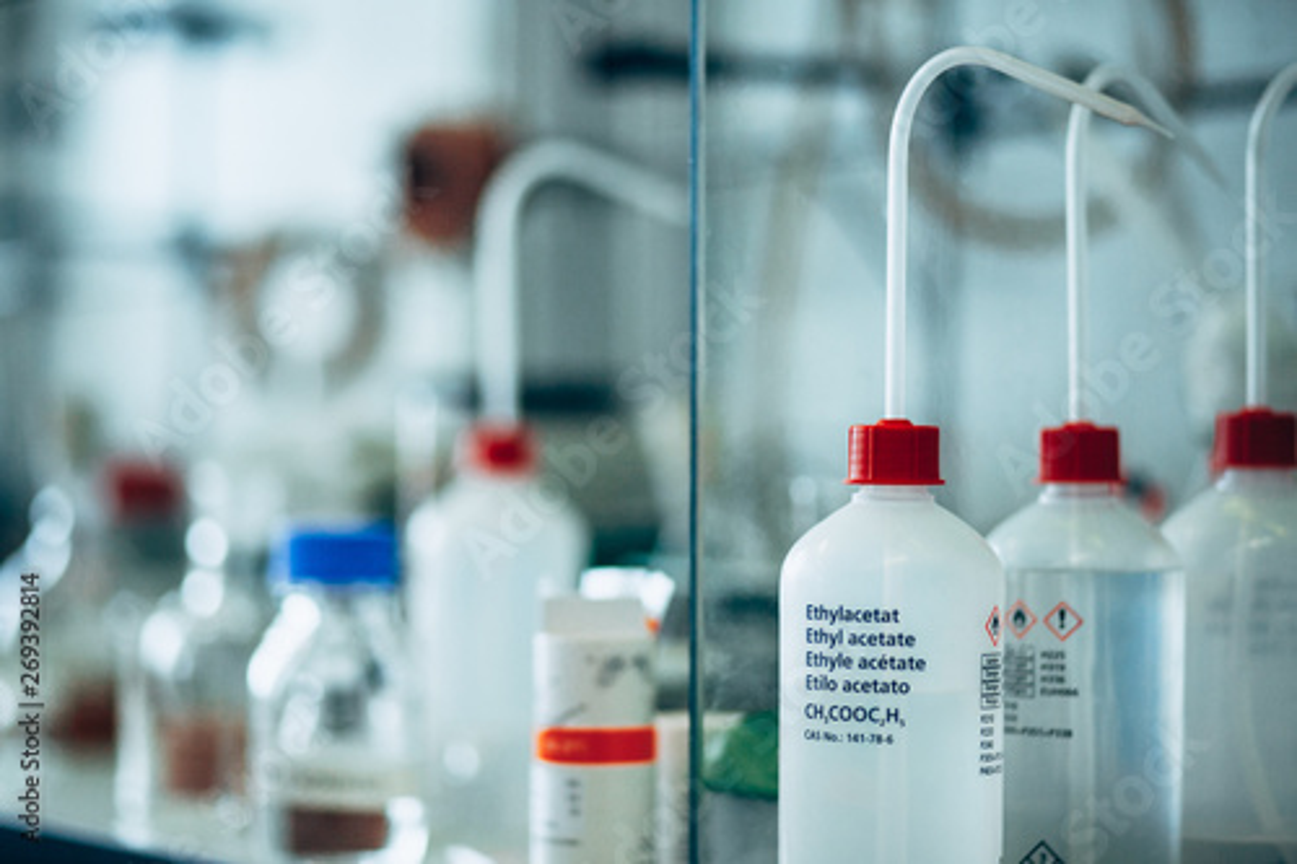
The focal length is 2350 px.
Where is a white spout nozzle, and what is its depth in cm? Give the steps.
Position in the image: (904, 177)
Edge pixels: (885, 413), (1020, 60)
Span in pixels = √((1020 − 885)² + (413 − 60)²) = 378 px
Actual span ≈ 12.9 cm
Depth = focal length × actual span / span in pixels = 2350 × 12.9 / 378 = 80.2 cm
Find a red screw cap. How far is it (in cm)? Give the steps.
Position in the image: (893, 455)
Edge pixels: (849, 455), (940, 457)
Span in pixels = √((940 − 849)² + (457 − 455)²) = 91 px
Actual span ≈ 3.0 cm
Depth = focal length × actual span / span in pixels = 2350 × 3.0 / 91 = 77.5 cm
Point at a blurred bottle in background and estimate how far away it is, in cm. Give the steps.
Position in the image: (486, 629)
Edge pixels: (470, 847), (501, 432)
Span in pixels = √((501 − 470)² + (847 − 432)²) = 416 px
Actual span ≈ 21.0 cm
Depth = focal length × actual span / span in pixels = 2350 × 21.0 / 416 = 118.6 cm
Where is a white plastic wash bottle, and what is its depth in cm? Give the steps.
Position in the image: (888, 670)
Edge pixels: (888, 862), (893, 421)
Span in pixels = √((893 − 888)² + (862 − 421)²) = 441 px
Actual span ≈ 14.4 cm
Depth = focal length × actual span / span in pixels = 2350 × 14.4 / 441 = 76.7 cm
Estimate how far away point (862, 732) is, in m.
0.764
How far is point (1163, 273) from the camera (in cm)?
86.5
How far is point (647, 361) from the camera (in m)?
1.490
